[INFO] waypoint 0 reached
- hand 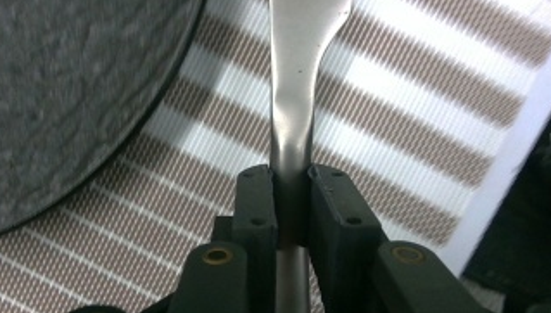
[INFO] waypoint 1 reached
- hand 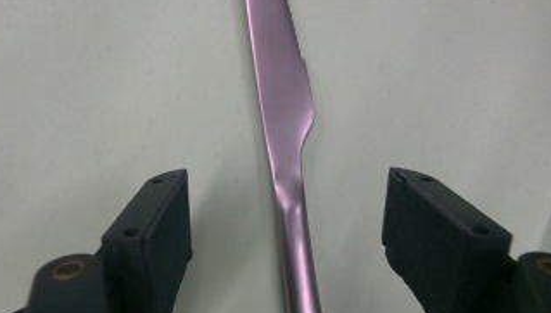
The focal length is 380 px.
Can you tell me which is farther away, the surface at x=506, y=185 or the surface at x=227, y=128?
The surface at x=506, y=185.
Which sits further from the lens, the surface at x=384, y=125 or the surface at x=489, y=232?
The surface at x=384, y=125.
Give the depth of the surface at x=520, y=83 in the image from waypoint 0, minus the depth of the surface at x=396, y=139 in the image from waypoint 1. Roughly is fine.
-3cm.
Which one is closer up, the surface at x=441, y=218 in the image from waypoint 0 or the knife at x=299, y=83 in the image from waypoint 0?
The knife at x=299, y=83 in the image from waypoint 0.
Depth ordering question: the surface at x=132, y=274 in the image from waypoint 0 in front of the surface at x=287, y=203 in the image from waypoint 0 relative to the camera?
No.
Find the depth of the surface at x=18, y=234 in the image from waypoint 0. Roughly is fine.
Around 13cm.
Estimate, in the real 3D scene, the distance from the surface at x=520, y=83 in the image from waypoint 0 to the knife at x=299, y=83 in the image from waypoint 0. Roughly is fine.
Around 9cm.
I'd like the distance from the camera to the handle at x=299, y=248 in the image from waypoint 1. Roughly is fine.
Around 14cm.
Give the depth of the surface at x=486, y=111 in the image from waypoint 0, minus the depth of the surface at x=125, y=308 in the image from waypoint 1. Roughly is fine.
7cm.
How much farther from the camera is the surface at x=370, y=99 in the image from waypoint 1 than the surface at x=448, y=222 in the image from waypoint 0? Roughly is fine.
3cm.
